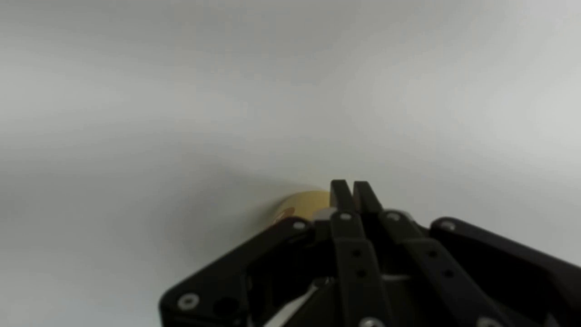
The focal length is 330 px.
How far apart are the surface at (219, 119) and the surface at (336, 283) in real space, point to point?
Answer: Close to 7.6 in.
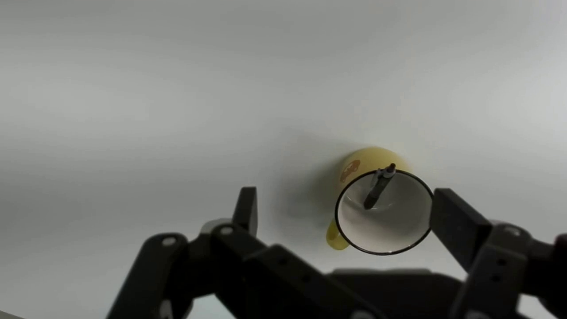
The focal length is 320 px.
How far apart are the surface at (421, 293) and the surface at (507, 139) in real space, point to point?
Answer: Close to 13.8 in.
